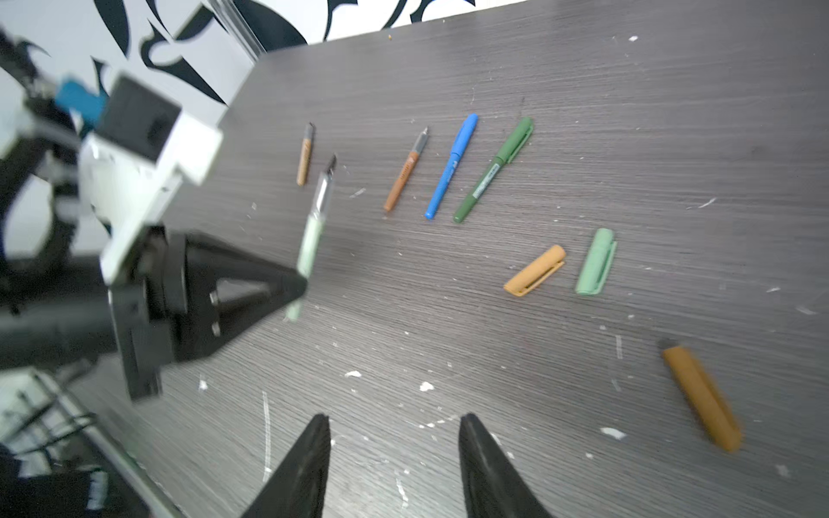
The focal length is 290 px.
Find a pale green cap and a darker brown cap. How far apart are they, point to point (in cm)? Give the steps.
Pale green cap: pixel (596, 262), depth ≈ 24.0 cm
Darker brown cap: pixel (702, 398), depth ≈ 18.6 cm
Offset across the image ≈ 8.7 cm
Depth offset = 24.0 - 18.6 = 5.4 cm
Total distance = √(offset across the image² + depth offset²) = √(8.7² + 5.4²) = 10.2 cm
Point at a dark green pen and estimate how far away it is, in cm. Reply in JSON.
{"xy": [493, 171], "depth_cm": 31.3}
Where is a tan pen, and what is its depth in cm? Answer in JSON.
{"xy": [305, 154], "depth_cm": 45.2}
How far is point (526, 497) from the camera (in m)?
0.060
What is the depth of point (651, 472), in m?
0.188
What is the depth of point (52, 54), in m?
0.458
